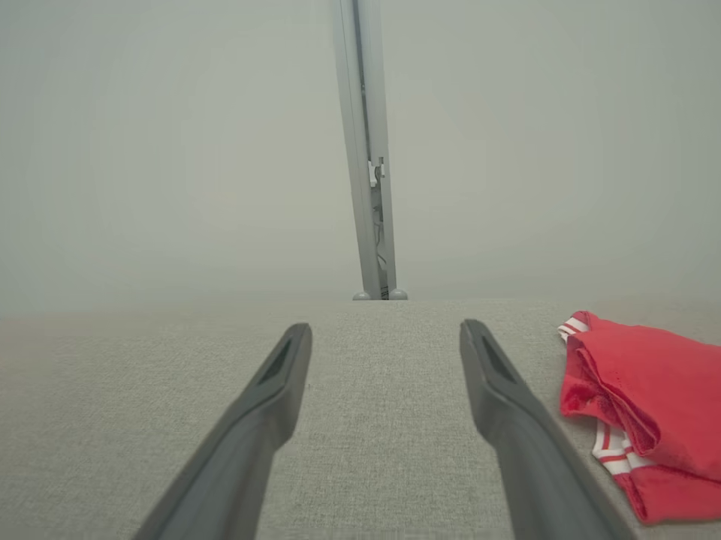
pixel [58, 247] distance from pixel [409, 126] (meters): 0.782
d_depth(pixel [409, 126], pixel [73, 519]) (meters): 0.426
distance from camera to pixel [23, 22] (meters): 0.655
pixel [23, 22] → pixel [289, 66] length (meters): 0.467
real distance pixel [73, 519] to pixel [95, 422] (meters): 0.087
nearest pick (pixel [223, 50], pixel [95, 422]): pixel [95, 422]
